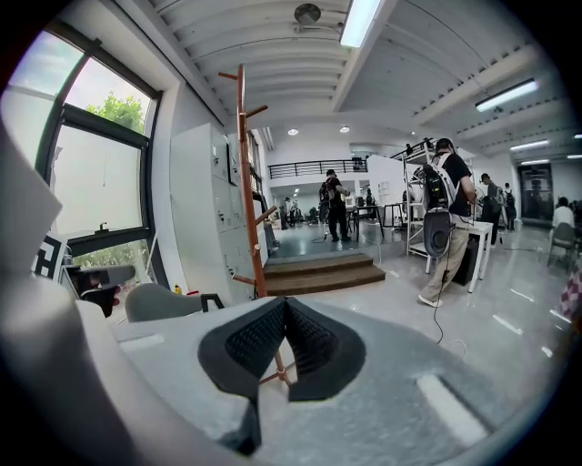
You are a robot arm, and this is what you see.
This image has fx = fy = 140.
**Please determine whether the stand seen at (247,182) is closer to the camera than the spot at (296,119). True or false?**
true

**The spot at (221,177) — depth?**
1.06 m

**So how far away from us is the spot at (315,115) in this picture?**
1.84 m

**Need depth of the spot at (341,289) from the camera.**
1.64 m

